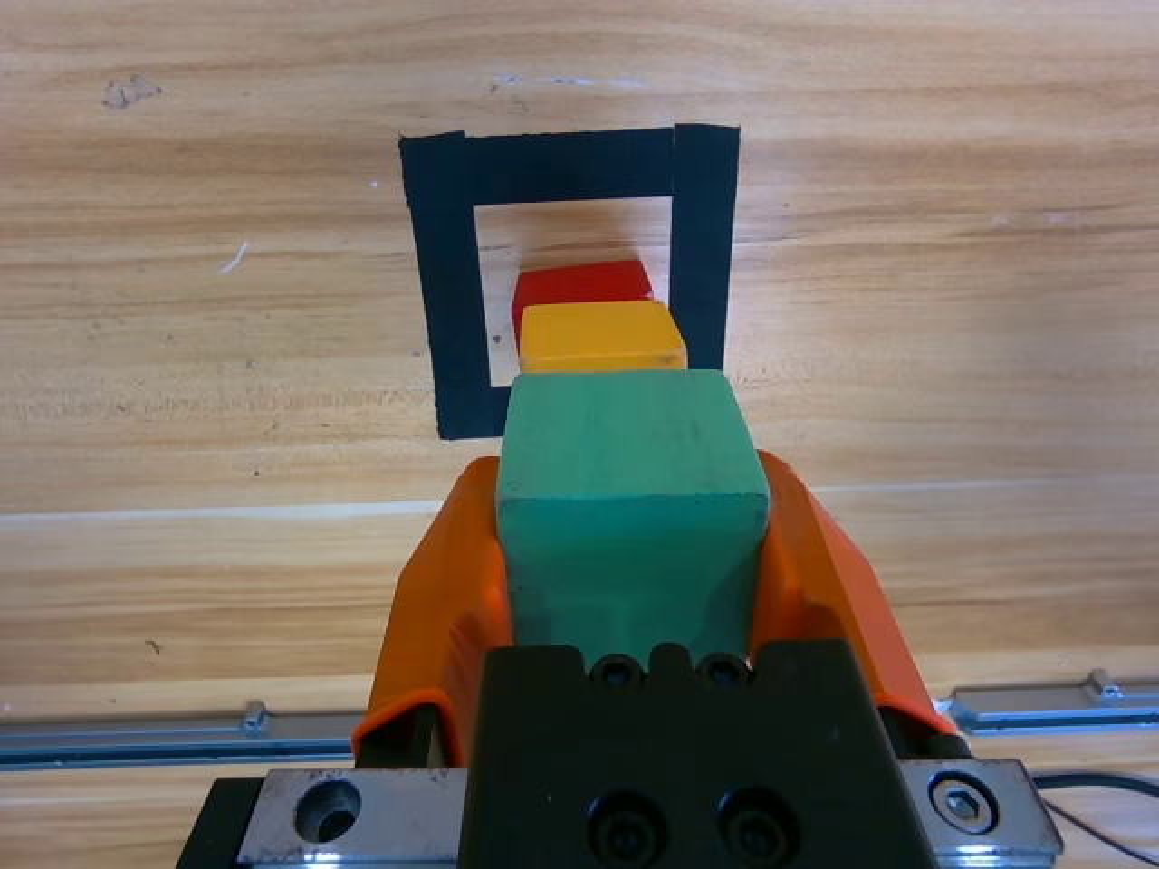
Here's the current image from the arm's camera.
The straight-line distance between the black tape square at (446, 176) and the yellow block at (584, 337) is 9cm.
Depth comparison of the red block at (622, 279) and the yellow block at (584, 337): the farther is the red block.
